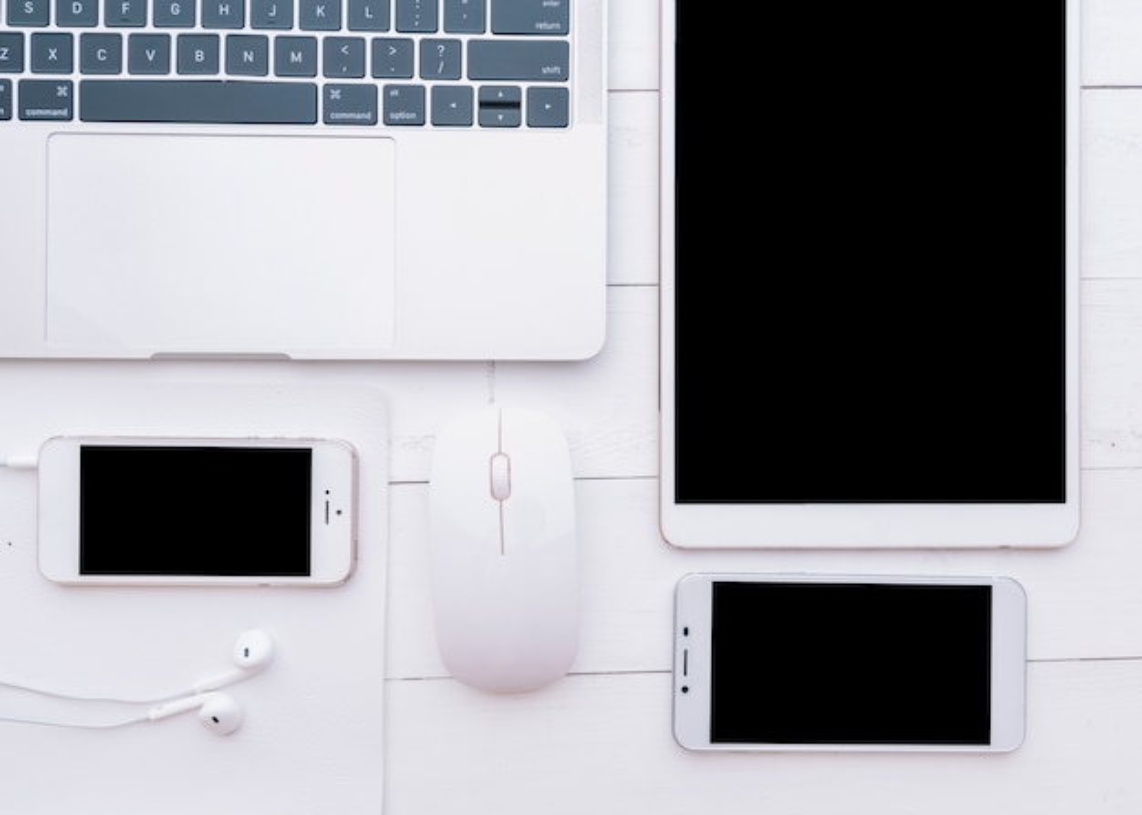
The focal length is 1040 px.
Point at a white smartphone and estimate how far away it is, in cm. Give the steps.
Pixel: (849, 662)
Endpoints: (677, 662), (1024, 666)
Apparent size = sqrt((1024 - 677)^2 + (666 - 662)^2) = 347 px
True size ≈ 14.1 cm
Distance from the camera = focal length * true size / apparent size = 1040 * 14.1 / 347 = 42.3 cm
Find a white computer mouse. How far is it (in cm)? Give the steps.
Pixel: (504, 551)
Endpoints: (500, 409), (511, 690)
Apparent size = sqrt((511 - 500)^2 + (690 - 409)^2) = 281 px
True size ≈ 10.7 cm
Distance from the camera = focal length * true size / apparent size = 1040 * 10.7 / 281 = 39.6 cm
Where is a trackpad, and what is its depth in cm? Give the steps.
Pixel: (221, 247)
Endpoints: (50, 243), (393, 250)
Apparent size = sqrt((393 - 50)^2 + (250 - 243)^2) = 343 px
True size ≈ 13.3 cm
Distance from the camera = focal length * true size / apparent size = 1040 * 13.3 / 343 = 40.3 cm
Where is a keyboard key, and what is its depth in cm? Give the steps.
Pixel: (197, 101)
Endpoints: (81, 101), (316, 103)
Apparent size = sqrt((316 - 81)^2 + (103 - 101)^2) = 235 px
True size ≈ 9.1 cm
Distance from the camera = focal length * true size / apparent size = 1040 * 9.1 / 235 = 40.3 cm
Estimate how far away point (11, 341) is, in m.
0.402
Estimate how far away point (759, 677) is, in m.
0.422
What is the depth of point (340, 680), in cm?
41.7
